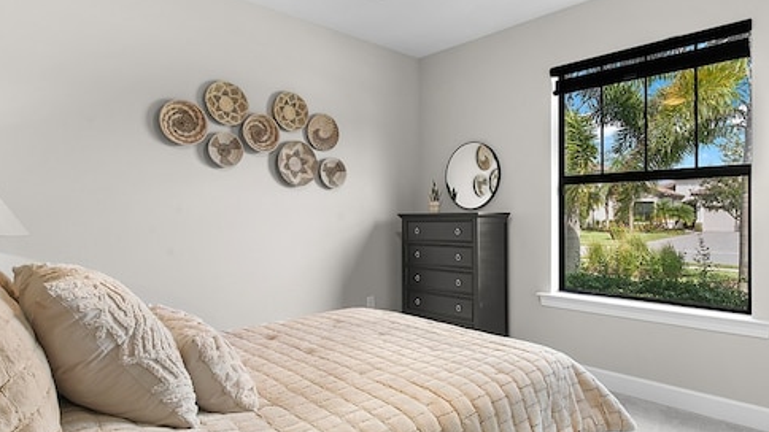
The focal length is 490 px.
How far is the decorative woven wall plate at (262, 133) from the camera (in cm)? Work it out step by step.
Edge pixels: (259, 113), (259, 153)
True size ≈ 27.7 cm
Size in pixels = 153 - 113 = 40 px
Distance = focal length · true size / size in pixels = 490 · 27.7 / 40 = 339.3 cm
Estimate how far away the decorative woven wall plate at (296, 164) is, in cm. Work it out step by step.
Edge pixels: (296, 140), (296, 187)
True size ≈ 34.6 cm
Size in pixels = 187 - 140 = 47 px
Distance = focal length · true size / size in pixels = 490 · 34.6 / 47 = 360.7 cm
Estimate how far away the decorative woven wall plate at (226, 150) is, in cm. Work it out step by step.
Edge pixels: (205, 150), (243, 150)
True size ≈ 25.2 cm
Size in pixels = 243 - 205 = 38 px
Distance = focal length · true size / size in pixels = 490 · 25.2 / 38 = 324.9 cm
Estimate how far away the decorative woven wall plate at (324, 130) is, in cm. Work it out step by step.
Edge pixels: (322, 113), (322, 151)
True size ≈ 29.4 cm
Size in pixels = 151 - 113 = 38 px
Distance = focal length · true size / size in pixels = 490 · 29.4 / 38 = 379.1 cm
